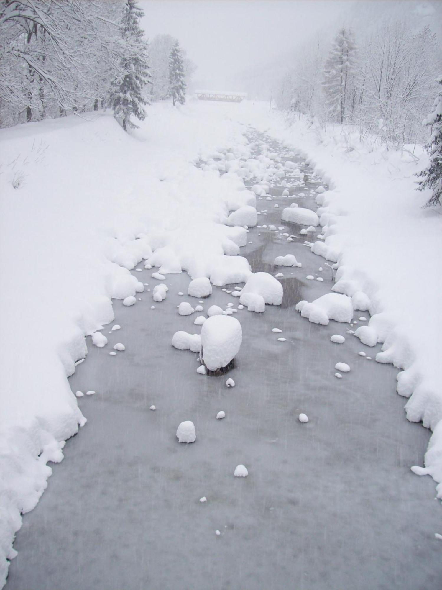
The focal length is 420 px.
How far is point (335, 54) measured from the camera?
29359 mm

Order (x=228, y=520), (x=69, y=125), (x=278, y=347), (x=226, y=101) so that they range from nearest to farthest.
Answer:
1. (x=228, y=520)
2. (x=278, y=347)
3. (x=69, y=125)
4. (x=226, y=101)

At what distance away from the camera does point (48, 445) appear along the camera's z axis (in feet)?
13.9

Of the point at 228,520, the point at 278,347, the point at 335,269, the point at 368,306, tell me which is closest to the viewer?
the point at 228,520

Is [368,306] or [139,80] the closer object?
[368,306]

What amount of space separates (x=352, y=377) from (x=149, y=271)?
4743mm

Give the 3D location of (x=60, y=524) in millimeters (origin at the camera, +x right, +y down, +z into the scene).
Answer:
(-1332, 1909, 3516)

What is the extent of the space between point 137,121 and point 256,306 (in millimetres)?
21549

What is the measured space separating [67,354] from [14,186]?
5.18 m

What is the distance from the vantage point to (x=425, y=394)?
501 cm

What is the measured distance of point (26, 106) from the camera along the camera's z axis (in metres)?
11.7

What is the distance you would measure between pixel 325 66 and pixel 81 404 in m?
35.1

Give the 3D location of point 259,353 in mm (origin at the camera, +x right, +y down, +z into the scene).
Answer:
(564, 853, 6125)

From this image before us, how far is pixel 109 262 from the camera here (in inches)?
331

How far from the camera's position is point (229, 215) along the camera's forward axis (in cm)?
1266

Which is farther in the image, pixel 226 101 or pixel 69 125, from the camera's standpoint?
pixel 226 101

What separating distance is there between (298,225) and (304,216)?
33cm

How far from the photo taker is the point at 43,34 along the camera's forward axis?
527 inches

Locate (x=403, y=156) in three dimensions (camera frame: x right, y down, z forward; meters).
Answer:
(6.38, -4.86, 14.80)

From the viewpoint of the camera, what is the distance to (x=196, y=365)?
18.9 ft

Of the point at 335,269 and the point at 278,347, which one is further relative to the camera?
the point at 335,269

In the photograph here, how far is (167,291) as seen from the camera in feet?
25.8

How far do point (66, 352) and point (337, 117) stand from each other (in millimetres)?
31187
